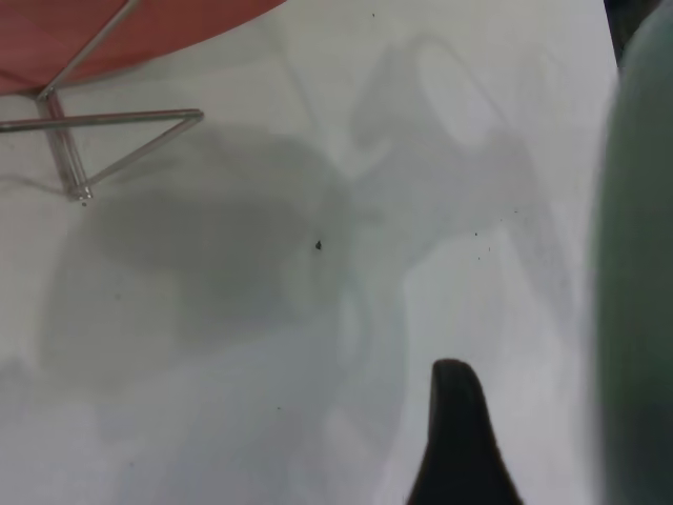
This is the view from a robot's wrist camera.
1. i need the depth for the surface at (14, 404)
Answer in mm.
218 millimetres
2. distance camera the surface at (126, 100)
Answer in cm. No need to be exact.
26 centimetres
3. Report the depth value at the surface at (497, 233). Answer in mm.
459 millimetres
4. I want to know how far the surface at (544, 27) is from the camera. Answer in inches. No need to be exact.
21 inches
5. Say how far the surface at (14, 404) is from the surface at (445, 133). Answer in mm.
301 millimetres
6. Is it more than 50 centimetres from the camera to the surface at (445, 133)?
no
